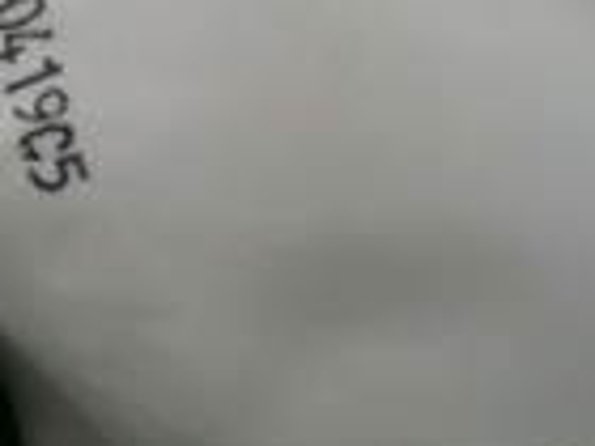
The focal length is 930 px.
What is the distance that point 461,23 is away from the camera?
6.4 centimetres

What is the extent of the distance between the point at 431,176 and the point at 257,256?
0.53 inches

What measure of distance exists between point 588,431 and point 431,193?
0.058ft

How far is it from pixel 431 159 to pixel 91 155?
2.5cm

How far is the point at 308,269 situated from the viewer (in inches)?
2.64

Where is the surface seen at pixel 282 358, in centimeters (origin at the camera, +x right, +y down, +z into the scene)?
(-0.1, 1.0, 6.9)

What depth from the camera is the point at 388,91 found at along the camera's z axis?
2.55 inches

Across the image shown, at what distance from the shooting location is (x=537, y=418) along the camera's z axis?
64 millimetres

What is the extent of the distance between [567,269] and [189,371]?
28mm

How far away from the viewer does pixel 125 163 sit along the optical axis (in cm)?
6.9

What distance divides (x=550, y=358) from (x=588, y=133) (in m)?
0.015

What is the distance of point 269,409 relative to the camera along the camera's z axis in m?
0.069

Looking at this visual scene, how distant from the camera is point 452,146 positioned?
6.4 centimetres

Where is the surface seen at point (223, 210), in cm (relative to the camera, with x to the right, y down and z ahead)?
(-0.6, -0.1, 6.8)

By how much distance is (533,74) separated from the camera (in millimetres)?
63

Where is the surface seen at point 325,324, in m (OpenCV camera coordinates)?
(0.002, 0.007, 0.068)

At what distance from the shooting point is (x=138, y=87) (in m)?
0.069
